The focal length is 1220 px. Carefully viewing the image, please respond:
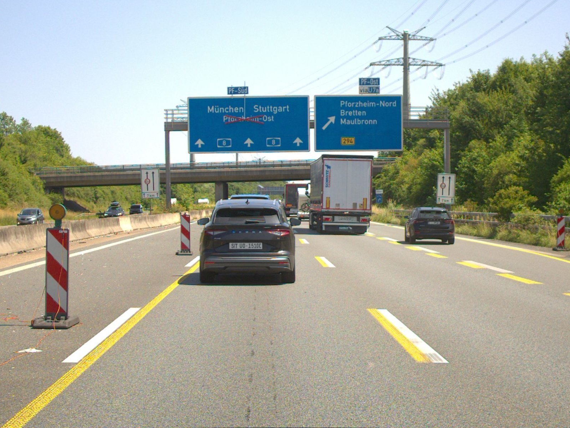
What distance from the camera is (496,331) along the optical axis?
14976 millimetres

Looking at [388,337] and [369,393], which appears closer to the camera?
[369,393]

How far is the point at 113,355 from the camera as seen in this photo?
39.3ft

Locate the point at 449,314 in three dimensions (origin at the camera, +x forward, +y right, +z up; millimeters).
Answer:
(17111, 2305, -1388)

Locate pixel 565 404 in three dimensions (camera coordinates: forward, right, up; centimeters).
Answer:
(944, 216, -146)

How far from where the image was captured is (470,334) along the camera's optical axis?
14.4 meters

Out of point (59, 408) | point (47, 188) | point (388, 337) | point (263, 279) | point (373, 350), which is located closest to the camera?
point (59, 408)

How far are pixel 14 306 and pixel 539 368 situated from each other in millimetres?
8786

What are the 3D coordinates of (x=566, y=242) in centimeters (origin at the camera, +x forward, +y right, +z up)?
(4257, 979, -98)

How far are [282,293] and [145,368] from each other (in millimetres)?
9252

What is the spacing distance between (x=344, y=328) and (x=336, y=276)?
421 inches

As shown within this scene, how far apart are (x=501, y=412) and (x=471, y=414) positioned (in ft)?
0.78

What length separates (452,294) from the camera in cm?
2087

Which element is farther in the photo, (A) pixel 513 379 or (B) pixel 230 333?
(B) pixel 230 333

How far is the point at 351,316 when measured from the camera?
1629 cm

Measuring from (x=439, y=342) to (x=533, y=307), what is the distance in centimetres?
537

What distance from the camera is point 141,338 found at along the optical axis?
13.6 meters

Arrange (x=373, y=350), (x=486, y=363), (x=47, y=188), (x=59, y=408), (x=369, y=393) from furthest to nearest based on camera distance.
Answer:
(x=47, y=188)
(x=373, y=350)
(x=486, y=363)
(x=369, y=393)
(x=59, y=408)

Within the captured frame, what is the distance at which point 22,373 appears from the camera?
35.7 ft

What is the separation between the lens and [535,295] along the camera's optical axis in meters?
20.8

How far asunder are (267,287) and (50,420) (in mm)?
13297

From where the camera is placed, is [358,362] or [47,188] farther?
[47,188]

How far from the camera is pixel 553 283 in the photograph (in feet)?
78.2
